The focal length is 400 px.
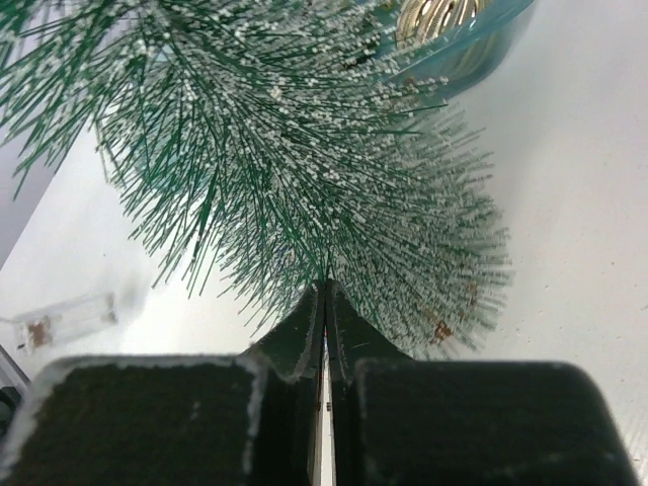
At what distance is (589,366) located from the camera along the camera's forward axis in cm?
23.2

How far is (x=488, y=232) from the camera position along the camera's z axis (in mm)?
281

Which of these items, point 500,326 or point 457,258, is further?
point 457,258

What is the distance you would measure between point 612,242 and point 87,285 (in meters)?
0.51

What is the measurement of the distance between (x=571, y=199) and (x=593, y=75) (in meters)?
0.10

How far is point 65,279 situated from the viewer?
479 millimetres

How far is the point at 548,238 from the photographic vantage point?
0.863ft

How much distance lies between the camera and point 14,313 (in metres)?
0.51

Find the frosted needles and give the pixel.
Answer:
(304, 152)

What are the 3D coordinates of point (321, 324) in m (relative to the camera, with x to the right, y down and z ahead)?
(-0.002, 0.020, 0.102)

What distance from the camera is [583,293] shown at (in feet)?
0.80

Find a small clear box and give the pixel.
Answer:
[66, 319]

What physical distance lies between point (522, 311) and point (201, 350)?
0.27 meters

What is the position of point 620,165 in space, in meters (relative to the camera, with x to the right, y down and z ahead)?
(0.192, -0.053, 0.258)

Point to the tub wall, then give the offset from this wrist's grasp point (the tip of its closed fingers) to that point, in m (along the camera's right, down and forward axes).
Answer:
(491, 46), offset (0.120, -0.163, 0.137)

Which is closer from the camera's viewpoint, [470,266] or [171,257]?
[470,266]

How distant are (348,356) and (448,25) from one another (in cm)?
27.0

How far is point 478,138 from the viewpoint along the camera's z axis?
307 mm

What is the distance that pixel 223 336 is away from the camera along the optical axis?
13.84 inches

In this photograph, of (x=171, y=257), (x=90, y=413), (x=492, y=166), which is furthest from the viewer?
(x=171, y=257)
